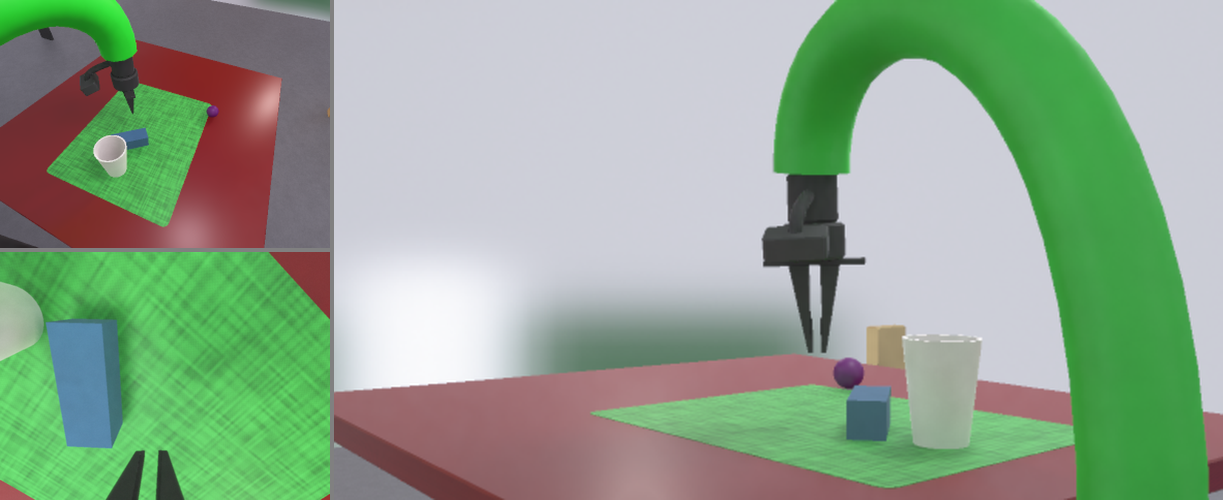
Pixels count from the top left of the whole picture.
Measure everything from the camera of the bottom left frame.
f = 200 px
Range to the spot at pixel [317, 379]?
Approximately 17.8 cm.
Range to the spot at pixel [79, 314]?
Approximately 16.7 cm.
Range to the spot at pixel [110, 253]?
Approximately 15.1 cm.
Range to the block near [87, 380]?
Approximately 14.6 cm.
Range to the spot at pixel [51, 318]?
Approximately 16.9 cm.
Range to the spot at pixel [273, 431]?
Approximately 19.7 cm.
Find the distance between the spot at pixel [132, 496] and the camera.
Its depth is about 8.9 cm.
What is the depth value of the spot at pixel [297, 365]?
The spot at pixel [297, 365] sits about 17.4 cm away.
